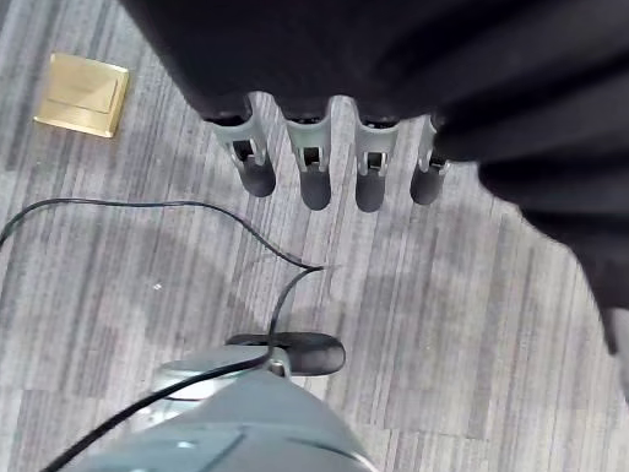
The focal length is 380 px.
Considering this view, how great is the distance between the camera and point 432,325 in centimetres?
61.5

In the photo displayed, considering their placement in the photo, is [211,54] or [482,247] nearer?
[211,54]

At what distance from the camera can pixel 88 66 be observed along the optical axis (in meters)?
0.668

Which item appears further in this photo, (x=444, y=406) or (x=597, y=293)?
(x=444, y=406)

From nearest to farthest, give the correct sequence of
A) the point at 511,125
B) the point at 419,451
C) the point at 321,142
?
the point at 511,125
the point at 321,142
the point at 419,451

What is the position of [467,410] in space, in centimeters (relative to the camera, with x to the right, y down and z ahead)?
(25.5, 29.0, 59.8)

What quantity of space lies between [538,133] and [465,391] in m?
0.645

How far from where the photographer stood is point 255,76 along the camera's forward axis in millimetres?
85

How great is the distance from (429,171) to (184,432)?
5.60 inches

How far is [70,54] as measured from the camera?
67.8 cm

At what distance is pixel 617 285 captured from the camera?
68mm

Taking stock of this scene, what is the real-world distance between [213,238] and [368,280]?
25.9cm

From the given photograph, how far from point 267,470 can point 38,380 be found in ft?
2.196

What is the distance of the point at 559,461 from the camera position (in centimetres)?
58.6

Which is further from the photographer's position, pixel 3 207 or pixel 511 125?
pixel 3 207

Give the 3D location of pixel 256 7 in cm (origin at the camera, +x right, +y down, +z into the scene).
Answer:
(-0.9, -3.6, 6.7)

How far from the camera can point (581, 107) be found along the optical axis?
0.179 ft

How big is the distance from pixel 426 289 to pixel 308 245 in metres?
0.209

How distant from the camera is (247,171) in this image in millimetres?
162

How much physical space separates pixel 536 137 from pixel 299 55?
44mm

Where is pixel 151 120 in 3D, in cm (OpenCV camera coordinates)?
(-25.7, -18.1, 66.7)

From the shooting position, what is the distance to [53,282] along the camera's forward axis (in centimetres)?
64.4

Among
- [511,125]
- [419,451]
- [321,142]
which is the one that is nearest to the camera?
[511,125]
